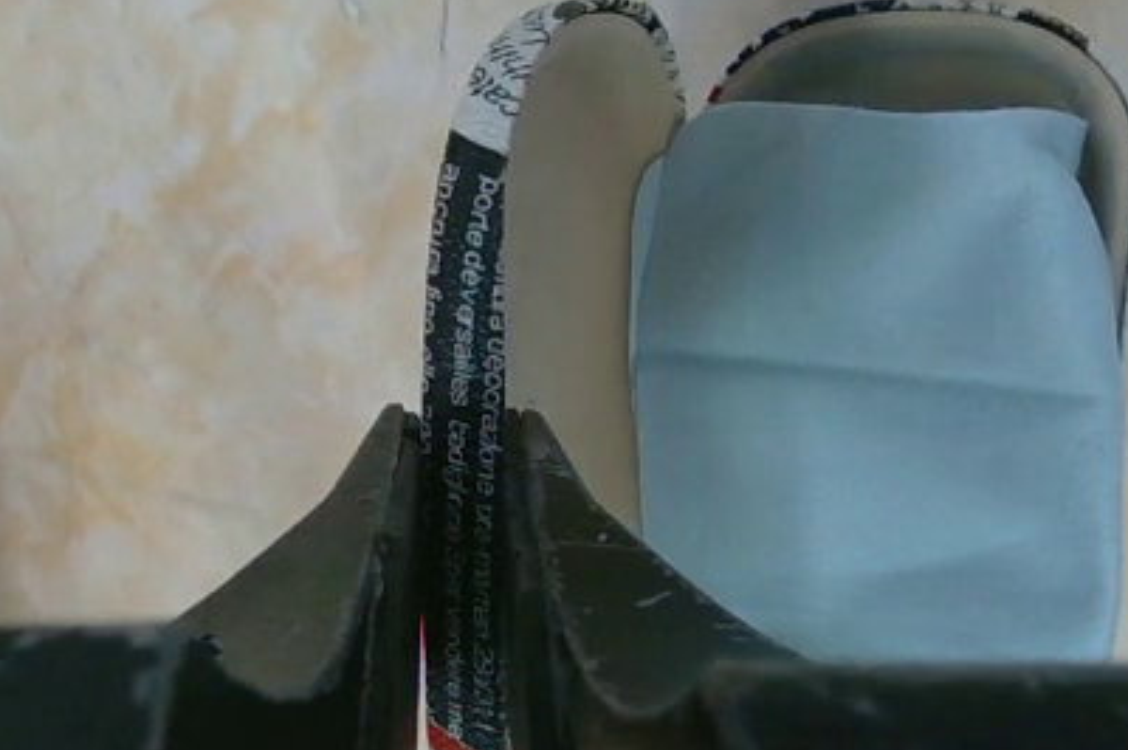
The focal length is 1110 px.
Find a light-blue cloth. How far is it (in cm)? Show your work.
Pixel: (878, 334)
Endpoints: (635, 382), (1120, 382)
Span in pixels = 1120 - 635 = 485 px
Real span ≈ 6.4 cm
Depth = focal length * real span / span in pixels = 1110 * 6.4 / 485 = 14.6 cm
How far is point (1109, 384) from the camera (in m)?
0.134
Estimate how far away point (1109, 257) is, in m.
0.136
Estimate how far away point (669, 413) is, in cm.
16.7
